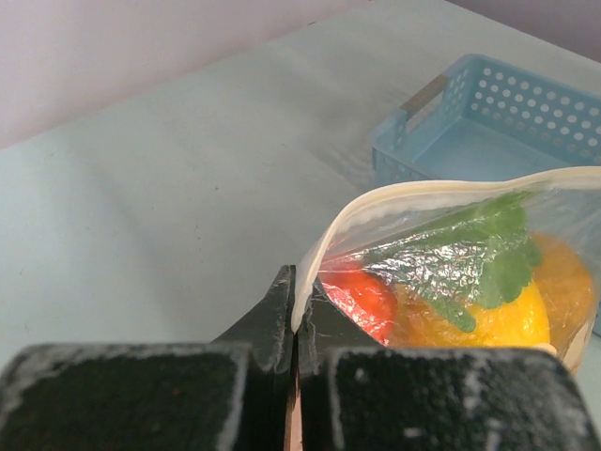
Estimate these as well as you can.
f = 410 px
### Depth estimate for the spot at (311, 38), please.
about 26.8 inches

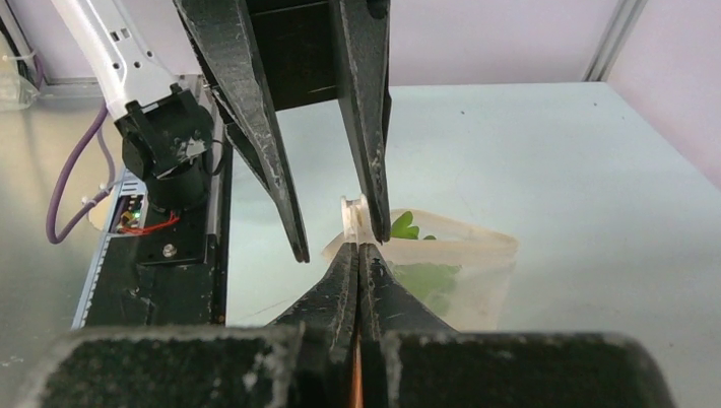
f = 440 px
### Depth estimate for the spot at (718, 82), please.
about 25.9 inches

